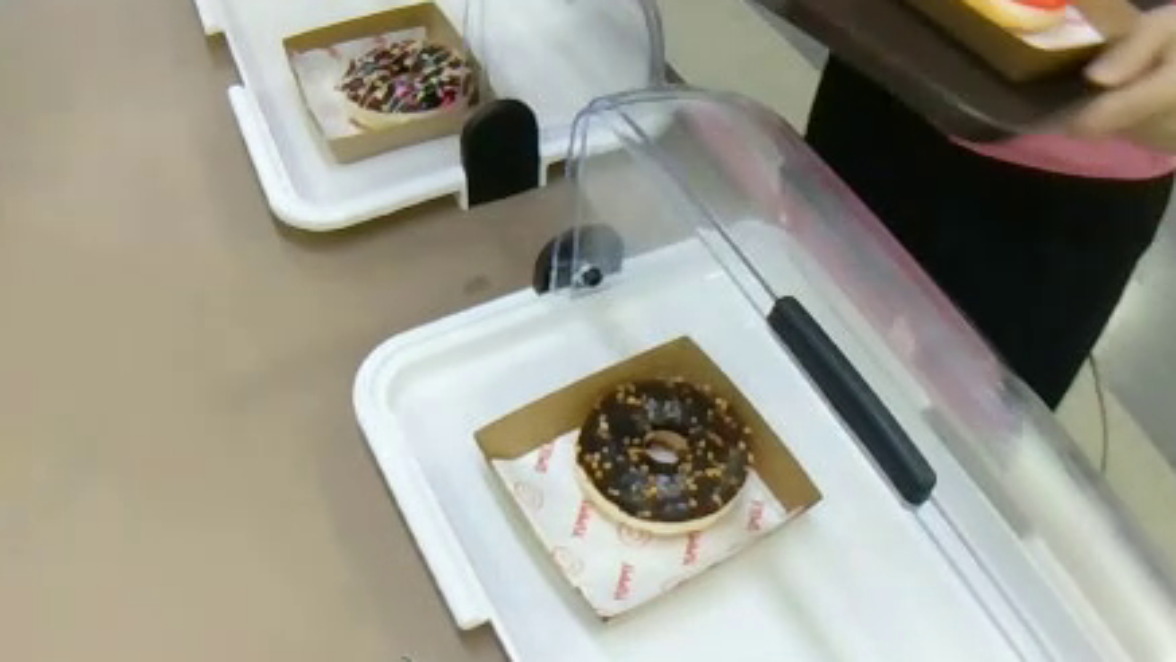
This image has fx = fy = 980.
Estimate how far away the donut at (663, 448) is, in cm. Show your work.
Real size: about 9.2 cm
Edge pixels: (577, 456), (749, 456)
Size in pixels = 749 - 577 = 172 px
Depth = focal length * real size / size in pixels = 980 * 9.2 / 172 = 52.4 cm
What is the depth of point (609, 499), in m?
0.504
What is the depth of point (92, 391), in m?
0.525
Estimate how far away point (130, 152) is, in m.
0.640
